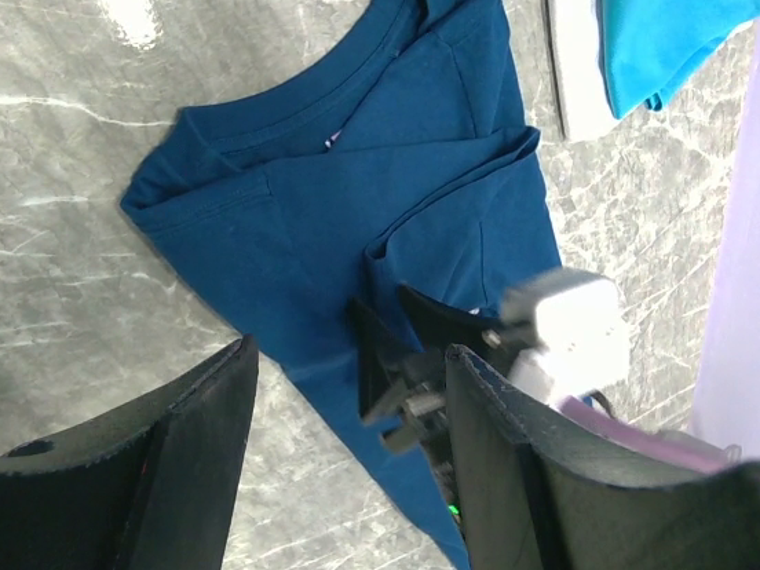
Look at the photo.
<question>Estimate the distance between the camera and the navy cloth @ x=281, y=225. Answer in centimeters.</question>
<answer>30.0 cm</answer>
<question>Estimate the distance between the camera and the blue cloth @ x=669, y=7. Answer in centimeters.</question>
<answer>37.9 cm</answer>
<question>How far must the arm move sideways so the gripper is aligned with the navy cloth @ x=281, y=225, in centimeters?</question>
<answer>4.7 cm to the left</answer>
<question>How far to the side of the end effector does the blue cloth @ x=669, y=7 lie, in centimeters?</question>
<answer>21.3 cm to the right</answer>
